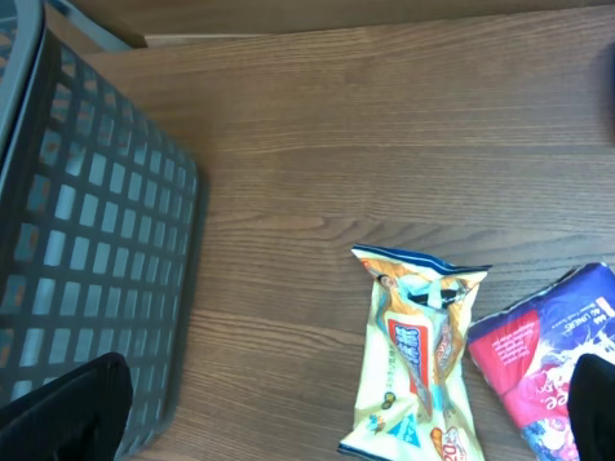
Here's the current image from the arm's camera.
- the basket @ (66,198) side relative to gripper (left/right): left
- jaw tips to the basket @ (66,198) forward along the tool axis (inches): 8.9
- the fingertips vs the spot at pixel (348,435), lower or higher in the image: higher
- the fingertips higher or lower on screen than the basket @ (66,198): lower
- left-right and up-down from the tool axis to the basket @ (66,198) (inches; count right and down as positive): (-8.3, 1.9)
